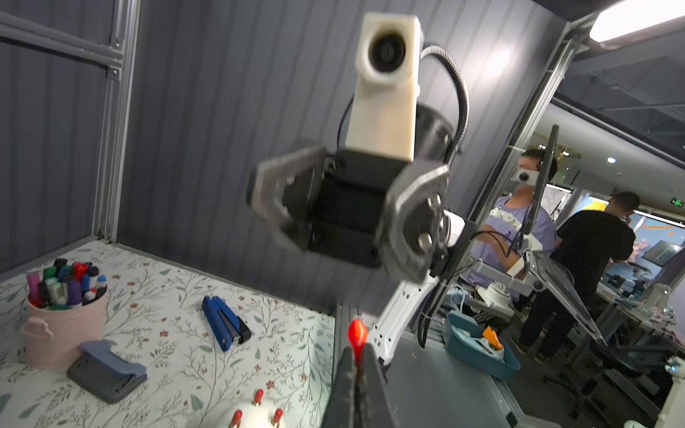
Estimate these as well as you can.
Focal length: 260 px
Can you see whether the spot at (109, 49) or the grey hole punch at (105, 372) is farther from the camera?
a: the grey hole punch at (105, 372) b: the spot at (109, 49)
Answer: b
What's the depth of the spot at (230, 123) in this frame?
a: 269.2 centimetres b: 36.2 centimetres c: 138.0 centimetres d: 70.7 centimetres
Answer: d
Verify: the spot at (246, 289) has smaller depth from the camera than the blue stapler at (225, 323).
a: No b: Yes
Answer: a
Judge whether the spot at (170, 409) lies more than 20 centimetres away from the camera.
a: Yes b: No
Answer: a
